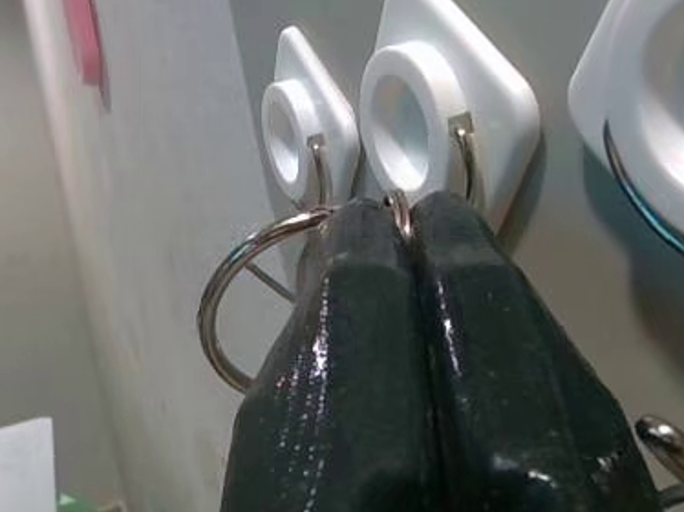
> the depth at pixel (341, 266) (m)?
0.077 metres.
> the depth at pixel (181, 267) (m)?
0.404 metres.
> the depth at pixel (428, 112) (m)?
0.118 metres.
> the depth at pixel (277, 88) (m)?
0.177 metres.
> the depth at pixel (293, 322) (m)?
0.070 metres.
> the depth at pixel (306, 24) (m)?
0.175 metres.
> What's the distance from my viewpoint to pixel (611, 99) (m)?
0.081 metres.
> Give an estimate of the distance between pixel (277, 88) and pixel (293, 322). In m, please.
0.117 metres.
